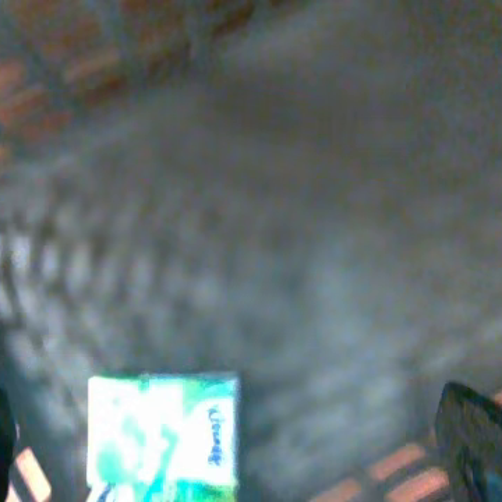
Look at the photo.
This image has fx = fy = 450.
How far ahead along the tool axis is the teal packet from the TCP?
Approx. 8.5 cm.
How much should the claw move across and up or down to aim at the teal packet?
Just 3.0 cm left and 10.1 cm down.
